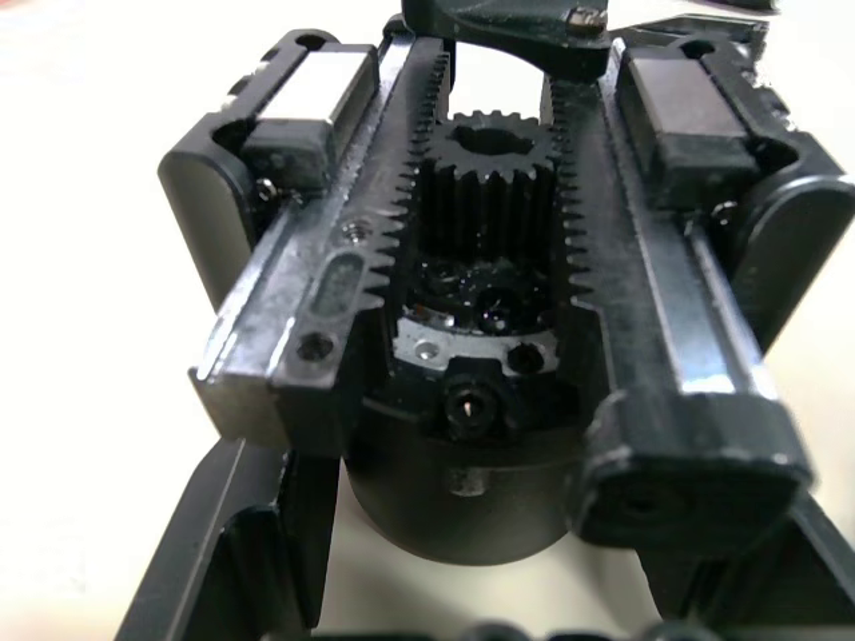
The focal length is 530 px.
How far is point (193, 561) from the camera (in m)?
0.054
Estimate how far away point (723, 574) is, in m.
0.064
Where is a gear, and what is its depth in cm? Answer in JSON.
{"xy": [488, 167], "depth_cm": 6.2}
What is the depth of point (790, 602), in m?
0.059
